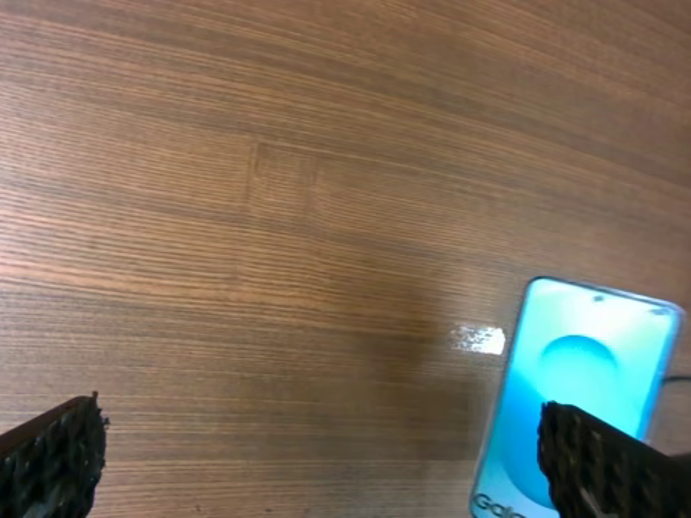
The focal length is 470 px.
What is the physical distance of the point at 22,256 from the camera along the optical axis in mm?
229

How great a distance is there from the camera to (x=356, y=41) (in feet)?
0.98

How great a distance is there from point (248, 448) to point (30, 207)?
0.17 meters

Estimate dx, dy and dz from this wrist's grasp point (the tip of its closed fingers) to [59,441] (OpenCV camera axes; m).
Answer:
(-0.046, -0.002, -0.016)

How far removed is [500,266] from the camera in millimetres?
331

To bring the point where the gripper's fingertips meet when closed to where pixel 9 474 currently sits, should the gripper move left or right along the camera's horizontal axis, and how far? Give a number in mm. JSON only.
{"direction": "left", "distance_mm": 46}

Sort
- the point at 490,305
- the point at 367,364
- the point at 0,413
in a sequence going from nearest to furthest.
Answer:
the point at 0,413 < the point at 367,364 < the point at 490,305

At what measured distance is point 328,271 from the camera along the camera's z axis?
287mm

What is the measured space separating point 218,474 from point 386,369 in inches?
4.59

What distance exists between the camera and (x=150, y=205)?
252 millimetres

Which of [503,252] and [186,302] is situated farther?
[503,252]

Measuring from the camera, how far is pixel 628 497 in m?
0.07

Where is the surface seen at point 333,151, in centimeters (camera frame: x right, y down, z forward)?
(-0.8, -6.7, 29.0)

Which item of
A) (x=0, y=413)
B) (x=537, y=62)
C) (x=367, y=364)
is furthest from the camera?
(x=537, y=62)

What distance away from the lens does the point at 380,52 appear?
30.5 cm

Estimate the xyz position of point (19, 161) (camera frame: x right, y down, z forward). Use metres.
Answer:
(-0.166, -0.050, 0.231)

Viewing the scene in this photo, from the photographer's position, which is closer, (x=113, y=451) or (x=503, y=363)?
(x=113, y=451)

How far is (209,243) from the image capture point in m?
0.26

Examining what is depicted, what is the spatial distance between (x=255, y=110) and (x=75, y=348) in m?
0.17

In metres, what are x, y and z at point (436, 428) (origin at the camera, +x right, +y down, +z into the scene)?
(0.060, 0.111, 0.308)

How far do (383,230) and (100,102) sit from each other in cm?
17.8

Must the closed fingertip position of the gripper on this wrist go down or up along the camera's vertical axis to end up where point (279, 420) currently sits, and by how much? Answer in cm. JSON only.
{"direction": "down", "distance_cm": 6.1}

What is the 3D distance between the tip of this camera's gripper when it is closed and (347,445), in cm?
20.8

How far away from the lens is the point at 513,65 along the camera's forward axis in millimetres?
342

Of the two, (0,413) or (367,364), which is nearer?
(0,413)

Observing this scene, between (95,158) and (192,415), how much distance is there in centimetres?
14.8

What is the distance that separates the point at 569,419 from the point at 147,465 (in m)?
0.23
